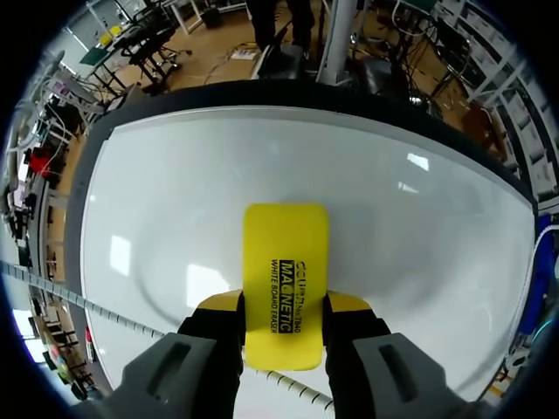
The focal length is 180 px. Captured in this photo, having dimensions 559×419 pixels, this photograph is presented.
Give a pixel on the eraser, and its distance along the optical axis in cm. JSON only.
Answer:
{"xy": [286, 280], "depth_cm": 9.0}

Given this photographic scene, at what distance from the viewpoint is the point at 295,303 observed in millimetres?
88

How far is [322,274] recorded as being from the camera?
91 millimetres

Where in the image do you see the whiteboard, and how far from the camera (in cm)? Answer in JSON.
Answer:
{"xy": [166, 192], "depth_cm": 14.3}

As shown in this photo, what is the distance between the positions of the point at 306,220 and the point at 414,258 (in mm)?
103

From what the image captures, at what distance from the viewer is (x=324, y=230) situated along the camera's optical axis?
95 mm

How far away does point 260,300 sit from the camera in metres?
0.088

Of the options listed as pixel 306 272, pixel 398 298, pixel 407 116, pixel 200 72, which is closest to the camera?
pixel 306 272

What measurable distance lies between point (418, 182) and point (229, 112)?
0.185 m

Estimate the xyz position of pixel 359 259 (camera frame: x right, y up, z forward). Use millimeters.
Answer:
(55, -34, 124)

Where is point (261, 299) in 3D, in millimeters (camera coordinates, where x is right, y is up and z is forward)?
(-12, -45, 88)

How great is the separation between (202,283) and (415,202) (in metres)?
0.187

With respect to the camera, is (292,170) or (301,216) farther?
(292,170)

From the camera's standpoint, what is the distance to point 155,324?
124 millimetres

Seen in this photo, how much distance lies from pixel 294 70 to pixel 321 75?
5.21 inches

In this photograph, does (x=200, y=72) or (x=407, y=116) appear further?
(x=200, y=72)

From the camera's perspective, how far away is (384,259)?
0.122 meters

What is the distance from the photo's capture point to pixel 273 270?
0.297 ft

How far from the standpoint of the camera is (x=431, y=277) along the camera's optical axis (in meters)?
0.115
